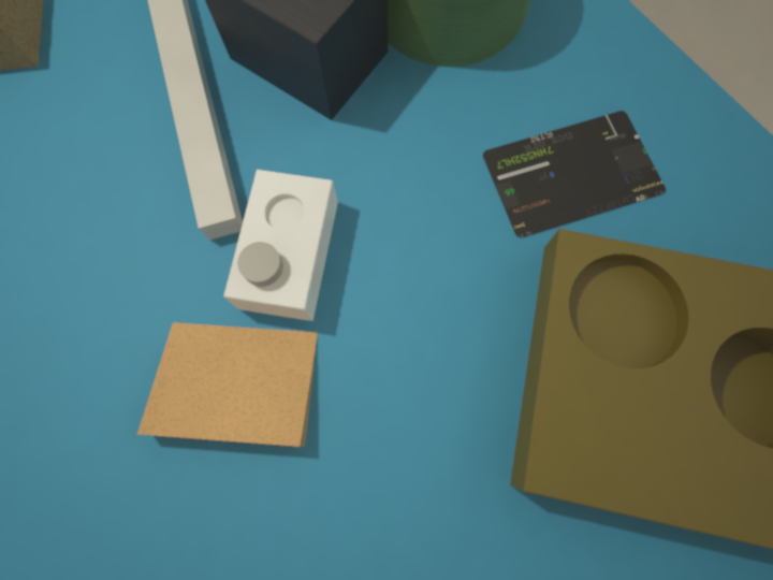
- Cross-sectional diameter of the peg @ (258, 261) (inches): 0.8
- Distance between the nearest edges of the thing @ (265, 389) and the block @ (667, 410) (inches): 3.8
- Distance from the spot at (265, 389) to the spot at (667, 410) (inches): 7.0
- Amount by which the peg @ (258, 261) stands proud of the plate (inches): 0.3
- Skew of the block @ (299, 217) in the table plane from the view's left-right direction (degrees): 81
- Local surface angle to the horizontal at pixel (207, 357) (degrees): 15
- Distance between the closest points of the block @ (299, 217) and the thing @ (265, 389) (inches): 0.2
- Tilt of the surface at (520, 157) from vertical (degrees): 90
